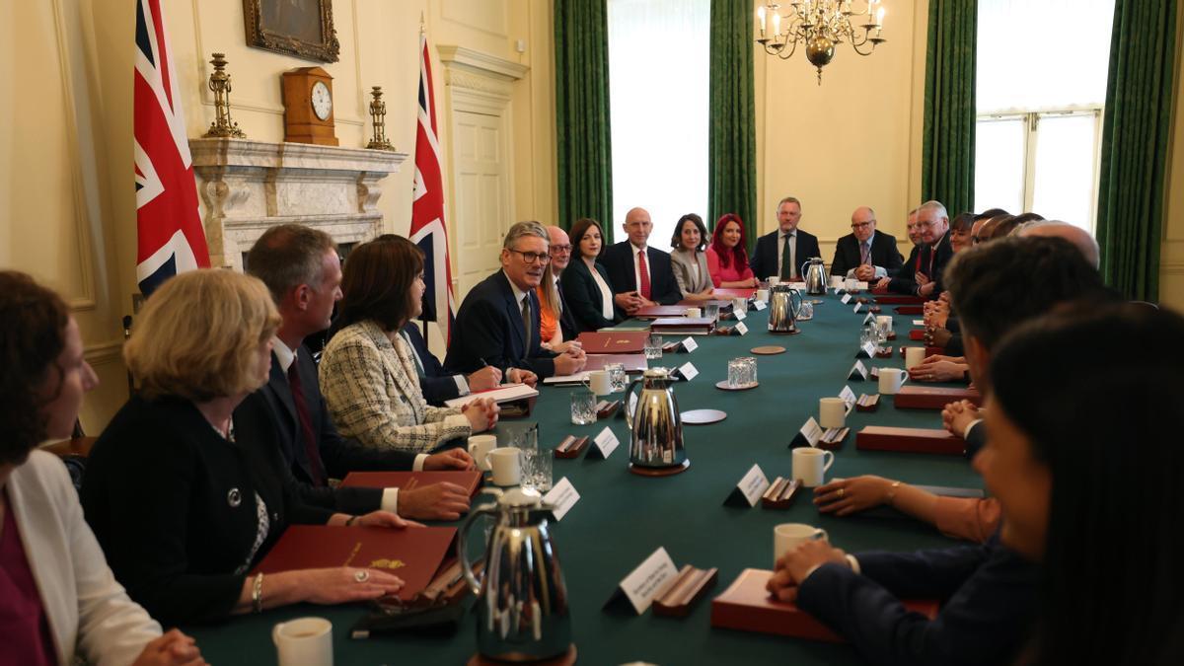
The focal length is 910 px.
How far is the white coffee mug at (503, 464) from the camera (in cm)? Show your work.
Endpoints: (505, 446), (505, 487)
Real size ≈ 9.7 cm
Apparent size = 487 − 446 = 41 px
Distance from the camera = focal length × real size ÷ apparent size = 910 × 9.7 ÷ 41 = 215.3 cm
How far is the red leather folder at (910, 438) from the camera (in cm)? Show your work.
Endpoints: (855, 437), (963, 443)
Real size ≈ 29.0 cm
Apparent size = √((963 − 855)² + (443 − 437)²) = 108 px
Distance from the camera = focal length × real size ÷ apparent size = 910 × 29.0 ÷ 108 = 244.4 cm
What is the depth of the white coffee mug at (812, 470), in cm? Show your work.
Endpoints: (791, 459), (834, 459)
Real size ≈ 10.0 cm
Apparent size = 834 − 791 = 43 px
Distance from the camera = focal length × real size ÷ apparent size = 910 × 10.0 ÷ 43 = 211.6 cm
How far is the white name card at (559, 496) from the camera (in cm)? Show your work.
Endpoints: (575, 488), (551, 513)
Real size ≈ 7.7 cm
Apparent size = √((575 − 551)² + (513 − 488)²) = 35 px
Distance from the camera = focal length × real size ÷ apparent size = 910 × 7.7 ÷ 35 = 200.2 cm
